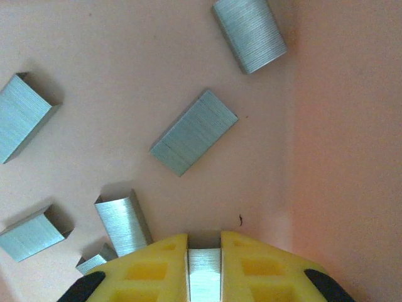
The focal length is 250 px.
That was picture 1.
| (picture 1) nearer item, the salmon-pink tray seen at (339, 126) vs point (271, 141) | salmon-pink tray seen at (339, 126) |
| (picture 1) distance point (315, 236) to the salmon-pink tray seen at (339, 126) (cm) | 3.3 |
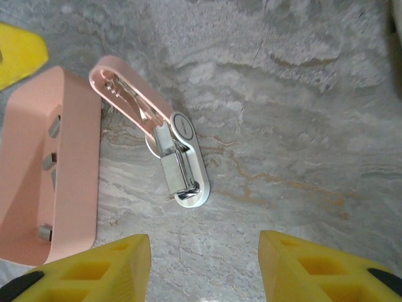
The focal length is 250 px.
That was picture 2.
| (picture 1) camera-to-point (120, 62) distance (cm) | 6.6 |
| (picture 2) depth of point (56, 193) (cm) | 19.8 |
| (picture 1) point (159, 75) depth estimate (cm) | 6.7 |
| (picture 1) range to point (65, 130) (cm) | 7.5 |
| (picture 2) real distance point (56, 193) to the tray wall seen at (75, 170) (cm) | 2.6 |
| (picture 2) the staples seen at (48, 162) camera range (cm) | 29.0 |
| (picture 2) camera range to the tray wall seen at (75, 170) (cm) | 21.7 |
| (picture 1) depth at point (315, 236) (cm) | 6.7 |
